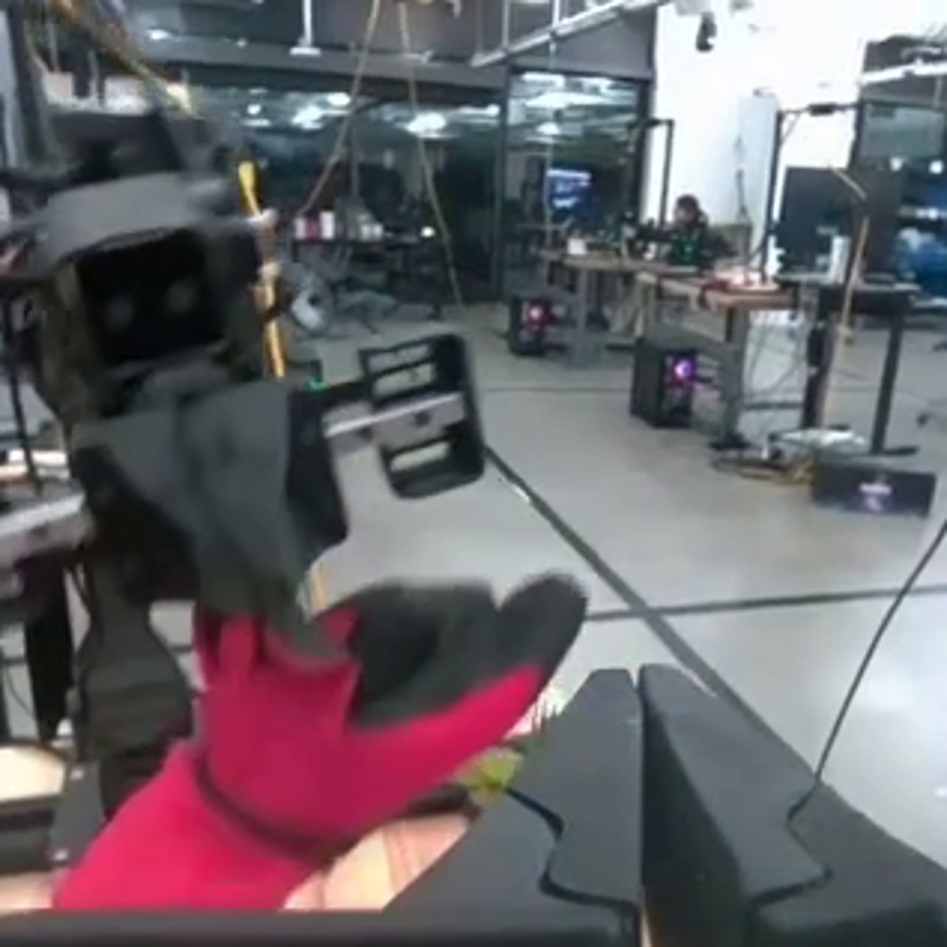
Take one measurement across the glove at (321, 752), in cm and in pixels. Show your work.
True size ≈ 7.0 cm
Edges: (224, 623), (376, 825)
Size in pixels = √((376 − 224)² + (825 − 623)²) = 253 px
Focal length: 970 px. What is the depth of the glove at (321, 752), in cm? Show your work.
Distance from the camera = focal length × true size / size in pixels = 970 × 7.0 / 253 = 26.8 cm
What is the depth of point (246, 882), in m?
0.28
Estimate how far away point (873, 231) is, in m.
4.75
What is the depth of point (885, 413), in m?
5.10
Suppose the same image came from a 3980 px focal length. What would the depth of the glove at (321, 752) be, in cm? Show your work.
Distance from the camera = focal length × true size / size in pixels = 3980 × 7.0 / 253 = 110.1 cm
